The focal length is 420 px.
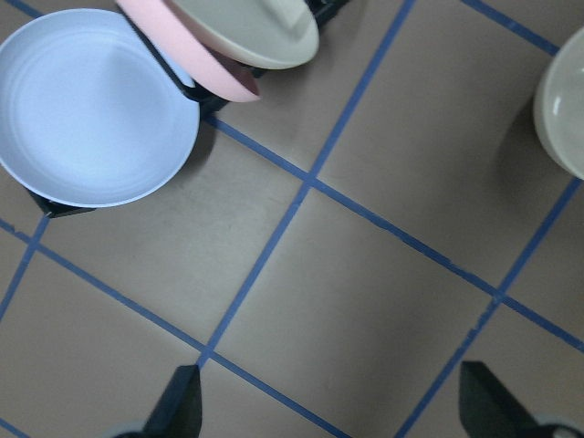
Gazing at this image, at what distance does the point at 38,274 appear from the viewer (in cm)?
50.8

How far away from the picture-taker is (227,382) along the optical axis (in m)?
0.507

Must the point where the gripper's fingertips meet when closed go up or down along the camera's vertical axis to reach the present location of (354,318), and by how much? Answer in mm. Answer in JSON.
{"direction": "down", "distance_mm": 55}

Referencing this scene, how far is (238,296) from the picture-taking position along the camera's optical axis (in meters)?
0.491

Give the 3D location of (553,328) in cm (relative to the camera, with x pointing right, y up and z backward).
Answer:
(28.4, -11.8, -46.3)

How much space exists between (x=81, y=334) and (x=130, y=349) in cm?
6.3

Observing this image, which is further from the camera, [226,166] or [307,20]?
[226,166]

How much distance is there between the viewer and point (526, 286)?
46.0cm

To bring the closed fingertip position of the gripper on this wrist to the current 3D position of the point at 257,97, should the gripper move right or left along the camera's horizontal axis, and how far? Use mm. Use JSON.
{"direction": "left", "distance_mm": 43}

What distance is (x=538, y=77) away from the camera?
430 mm

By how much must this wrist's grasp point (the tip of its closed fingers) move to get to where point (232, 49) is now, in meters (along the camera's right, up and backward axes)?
(-0.057, 0.181, -0.144)

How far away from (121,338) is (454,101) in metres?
0.465

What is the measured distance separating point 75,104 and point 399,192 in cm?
35.4

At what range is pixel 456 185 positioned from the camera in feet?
1.484

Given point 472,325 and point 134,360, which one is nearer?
point 472,325

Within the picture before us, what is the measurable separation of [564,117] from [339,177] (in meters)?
0.231

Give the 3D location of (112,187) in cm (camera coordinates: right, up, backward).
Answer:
(-18.7, 3.4, -43.4)

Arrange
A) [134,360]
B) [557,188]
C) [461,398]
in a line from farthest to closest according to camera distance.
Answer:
1. [134,360]
2. [557,188]
3. [461,398]

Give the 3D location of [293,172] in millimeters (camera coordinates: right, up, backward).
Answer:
(-1, 53, -466)

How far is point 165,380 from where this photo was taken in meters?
0.513

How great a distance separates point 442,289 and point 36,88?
0.476m

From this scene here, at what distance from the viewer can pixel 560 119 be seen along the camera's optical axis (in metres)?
0.422

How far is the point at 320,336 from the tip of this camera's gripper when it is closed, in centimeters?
33.8

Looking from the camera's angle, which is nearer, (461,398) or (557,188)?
(461,398)

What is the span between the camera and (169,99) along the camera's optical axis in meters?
0.440

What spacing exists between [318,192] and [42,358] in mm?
399

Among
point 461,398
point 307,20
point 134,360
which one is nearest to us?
point 461,398
